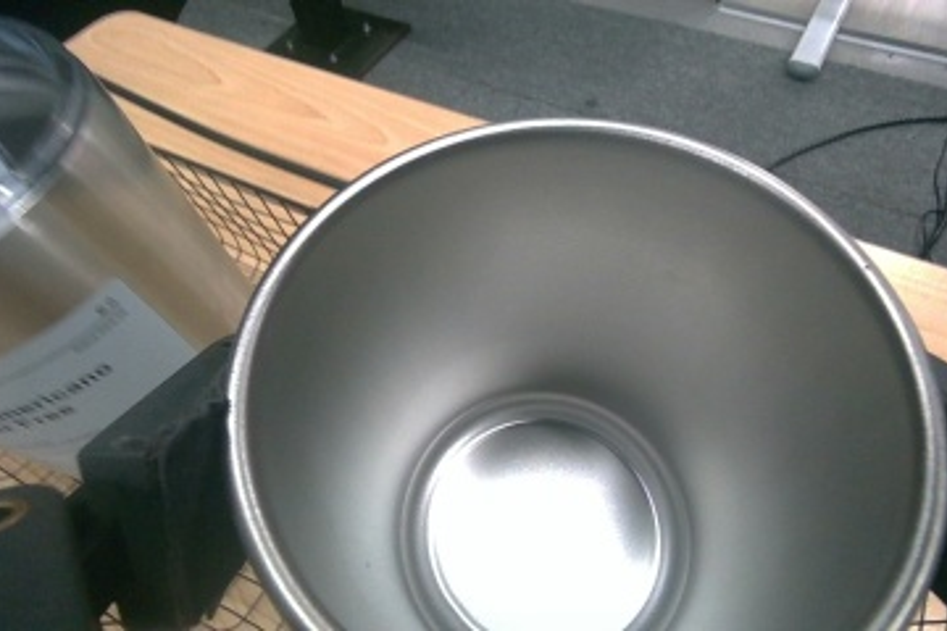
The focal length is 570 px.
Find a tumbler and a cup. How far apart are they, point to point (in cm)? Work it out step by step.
Tumbler: pixel (38, 264), depth ~ 11.7 cm
Cup: pixel (566, 395), depth ~ 11.4 cm
Gap in the image plane ~ 11.1 cm
Depth gap = 11.7 - 11.4 = 0.3 cm
Distance = sqrt(gap in the image plane**2 + depth gap**2) = sqrt(11.1**2 + 0.3**2) = 11.1 cm
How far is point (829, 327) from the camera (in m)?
0.077
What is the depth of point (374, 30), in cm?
143.4
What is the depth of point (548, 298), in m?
0.100
